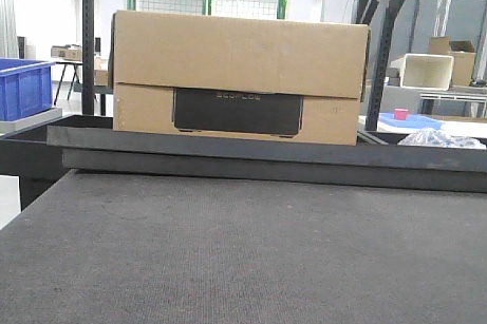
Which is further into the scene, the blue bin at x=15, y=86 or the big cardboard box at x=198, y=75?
blue bin
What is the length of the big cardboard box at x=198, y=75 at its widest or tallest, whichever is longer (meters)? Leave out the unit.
0.5
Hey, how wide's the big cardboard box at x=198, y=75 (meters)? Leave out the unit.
0.2
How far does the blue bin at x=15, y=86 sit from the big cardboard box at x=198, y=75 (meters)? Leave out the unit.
0.8
